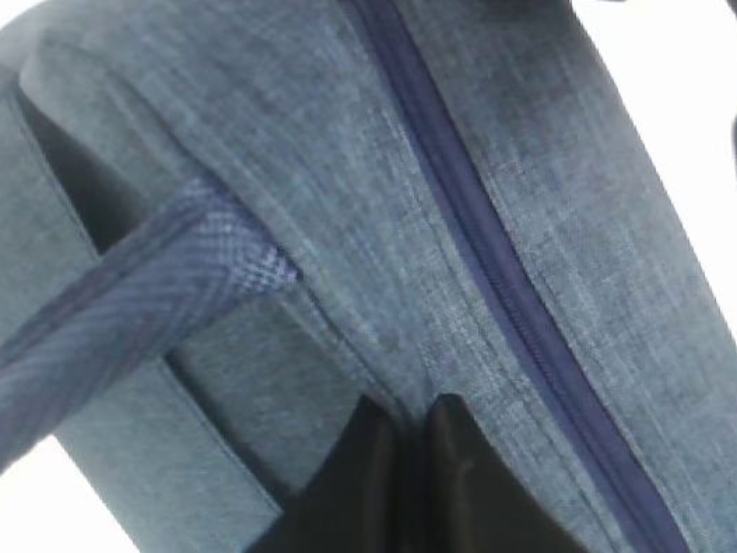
Q1. Please report the distance between the lens and the spot at pixel x=641, y=35. Measure in millimetres. Leave out the unit.
A1. 453

Q2. Depth of the spot at pixel x=364, y=487 from the viewer? Measure in millimetres. Leave out the unit.
A2. 87

Q3. Could you estimate how far the spot at pixel x=685, y=18 is from the camera? Measure in millimetres. Leave out the unit.
A3. 479

